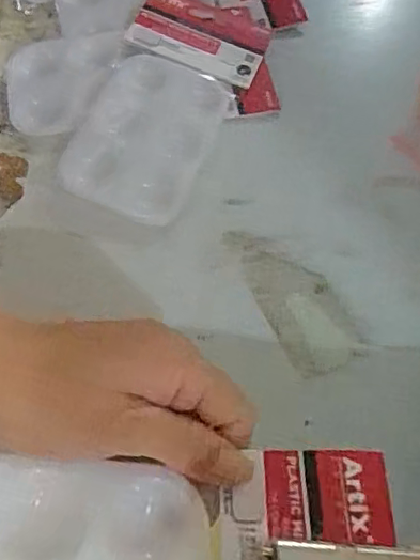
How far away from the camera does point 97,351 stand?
0.232 meters

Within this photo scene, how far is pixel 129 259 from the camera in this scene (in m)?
0.365

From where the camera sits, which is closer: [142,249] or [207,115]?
[142,249]

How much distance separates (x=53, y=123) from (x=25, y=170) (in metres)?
0.040

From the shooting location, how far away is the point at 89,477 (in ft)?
0.772

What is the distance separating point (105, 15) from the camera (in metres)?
0.426

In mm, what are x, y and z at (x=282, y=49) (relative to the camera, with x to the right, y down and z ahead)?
(59, -185, 462)

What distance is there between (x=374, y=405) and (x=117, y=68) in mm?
270

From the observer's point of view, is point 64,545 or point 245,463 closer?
point 64,545

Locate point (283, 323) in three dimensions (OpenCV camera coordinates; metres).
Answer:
(0.041, 0.022, 0.354)

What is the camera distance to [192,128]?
1.311 feet

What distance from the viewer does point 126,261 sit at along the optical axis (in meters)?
0.364

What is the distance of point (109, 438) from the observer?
8.82 inches

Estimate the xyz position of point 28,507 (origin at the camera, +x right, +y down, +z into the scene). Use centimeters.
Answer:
(-6.6, 7.9, 22.7)

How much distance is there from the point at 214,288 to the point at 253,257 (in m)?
0.032

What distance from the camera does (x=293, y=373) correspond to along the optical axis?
1.126 ft

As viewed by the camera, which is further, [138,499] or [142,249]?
[142,249]

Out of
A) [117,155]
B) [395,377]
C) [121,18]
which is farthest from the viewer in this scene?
[121,18]

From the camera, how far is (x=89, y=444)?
22.4cm

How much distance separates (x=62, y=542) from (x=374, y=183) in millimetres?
281

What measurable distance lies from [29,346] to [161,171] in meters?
0.186

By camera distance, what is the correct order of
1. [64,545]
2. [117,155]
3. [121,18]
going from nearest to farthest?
[64,545]
[117,155]
[121,18]

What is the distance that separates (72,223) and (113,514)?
0.619 ft
